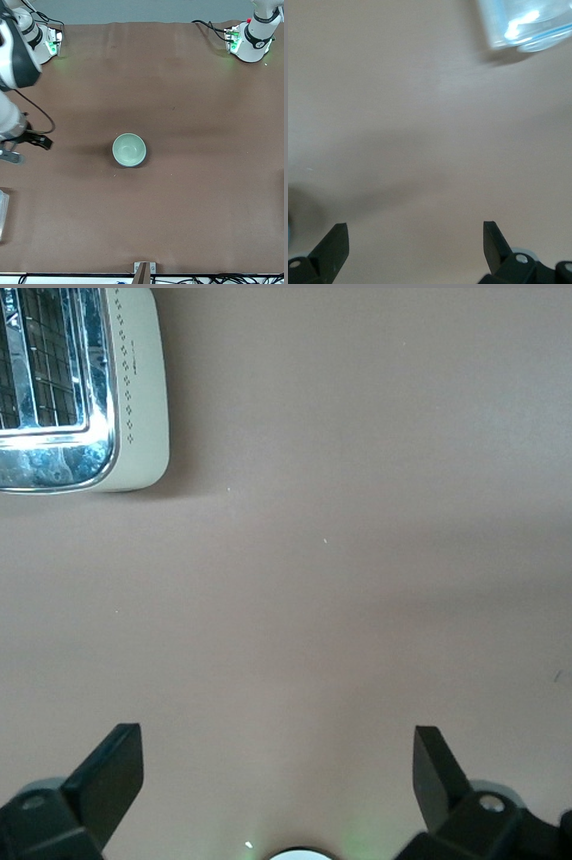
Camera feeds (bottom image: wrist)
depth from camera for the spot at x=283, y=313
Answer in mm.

I'd estimate 556 mm.

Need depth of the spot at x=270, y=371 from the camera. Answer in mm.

Looks like 569 mm.

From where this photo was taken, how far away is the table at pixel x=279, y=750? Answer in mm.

665 mm.

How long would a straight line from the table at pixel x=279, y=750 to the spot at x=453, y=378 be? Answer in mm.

Looks like 551 mm.

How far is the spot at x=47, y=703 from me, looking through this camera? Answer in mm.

Somewhere near 671 mm.

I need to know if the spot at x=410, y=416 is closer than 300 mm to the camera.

Nope

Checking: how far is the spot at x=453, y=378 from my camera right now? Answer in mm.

Around 557 mm.

